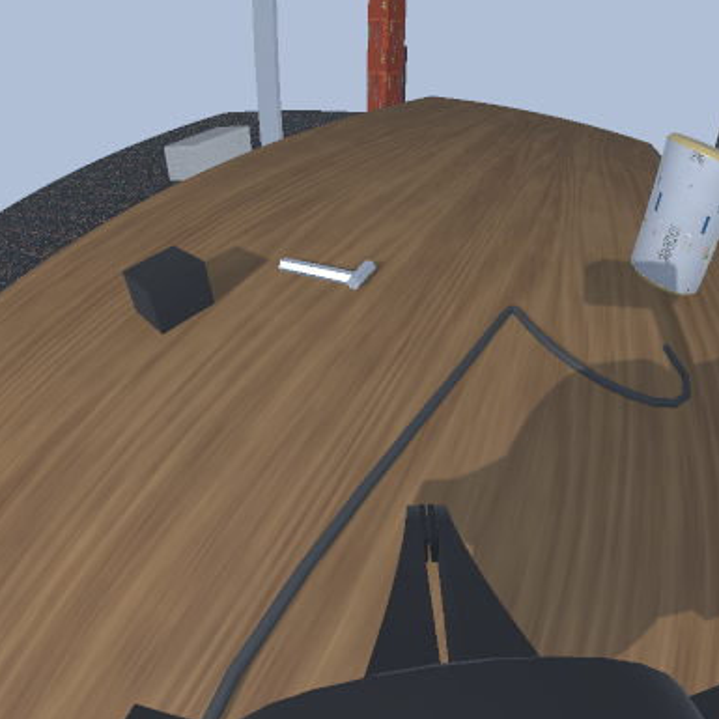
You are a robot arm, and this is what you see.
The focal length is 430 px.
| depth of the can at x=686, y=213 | 9.2 in |
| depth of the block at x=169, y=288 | 9.2 in |
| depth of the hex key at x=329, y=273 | 10.8 in |
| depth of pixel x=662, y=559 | 5.0 in |
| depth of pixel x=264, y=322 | 9.8 in |
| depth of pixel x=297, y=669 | 4.4 in |
